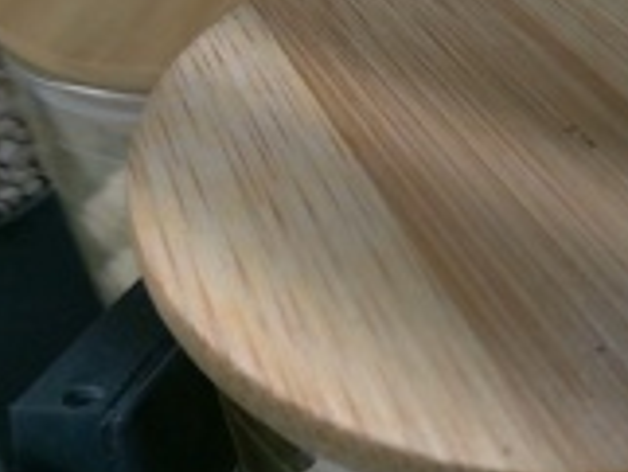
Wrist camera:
Weighing point (25, 290) against point (610, 236) for camera distance, the nearer is point (610, 236).
Of point (5, 380) and point (626, 251), the lower depth value goes to point (626, 251).
With the round wooden lid located at (563, 193) set to zero depth, point (52, 321) sits at 15.6 centimeters.
